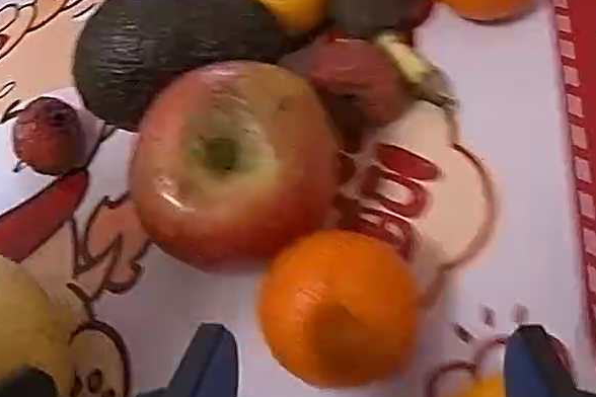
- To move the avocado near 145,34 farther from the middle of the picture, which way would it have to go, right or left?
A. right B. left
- B
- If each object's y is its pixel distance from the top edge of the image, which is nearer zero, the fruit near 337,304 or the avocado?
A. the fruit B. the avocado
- B
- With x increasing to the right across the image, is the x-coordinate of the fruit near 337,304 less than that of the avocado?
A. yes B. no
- B
